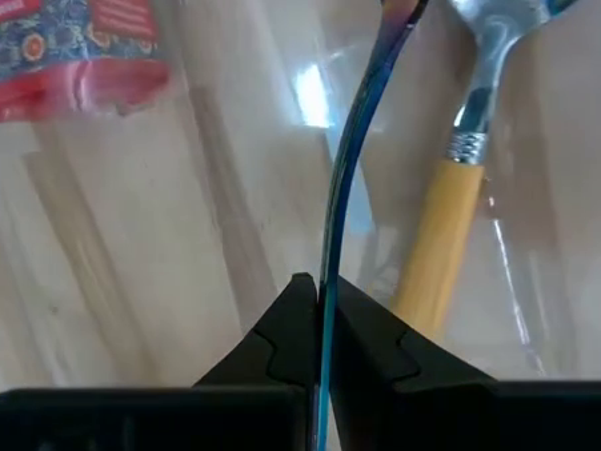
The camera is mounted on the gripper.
Need to know if pixel <159, 60> is further from the camera than pixel <69, 202>.
[A] Yes [B] No
B
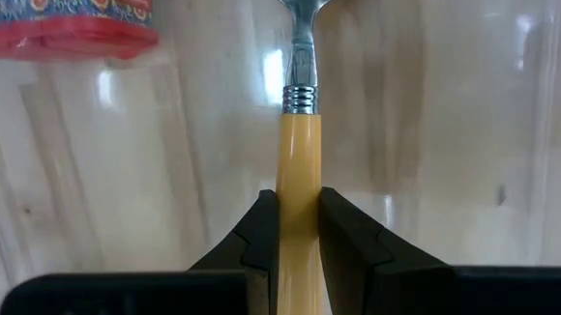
Need to know if pixel <264, 184> is further from the camera than pixel <263, 213>.
[A] No [B] Yes
B
